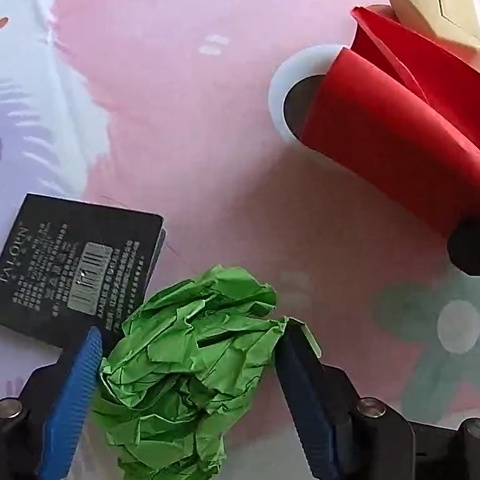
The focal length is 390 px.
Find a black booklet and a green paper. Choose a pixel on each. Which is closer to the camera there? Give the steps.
Black booklet: pixel (74, 266), depth ≈ 15.3 cm
Green paper: pixel (182, 377), depth ≈ 11.1 cm
Depths: 11.1 < 15.3
Answer: green paper
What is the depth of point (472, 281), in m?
0.125
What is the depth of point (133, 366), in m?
0.112
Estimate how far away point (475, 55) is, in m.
0.123
